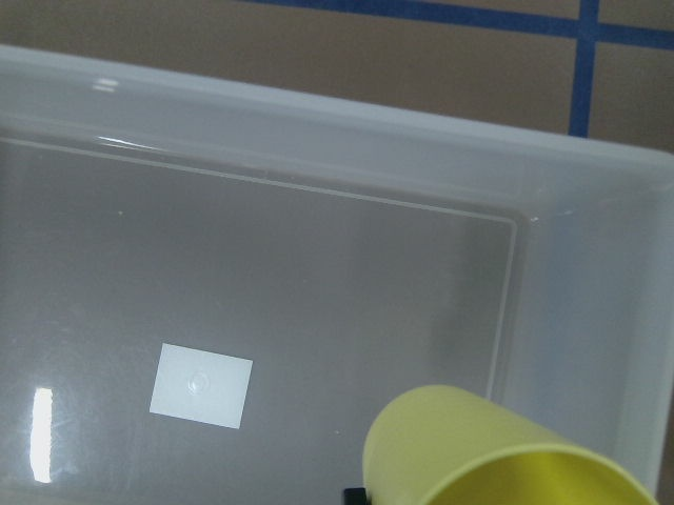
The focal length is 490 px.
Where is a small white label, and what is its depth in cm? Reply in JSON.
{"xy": [200, 384], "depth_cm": 24.3}
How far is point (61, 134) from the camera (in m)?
0.238
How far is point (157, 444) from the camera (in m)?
0.243
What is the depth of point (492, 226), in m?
0.245
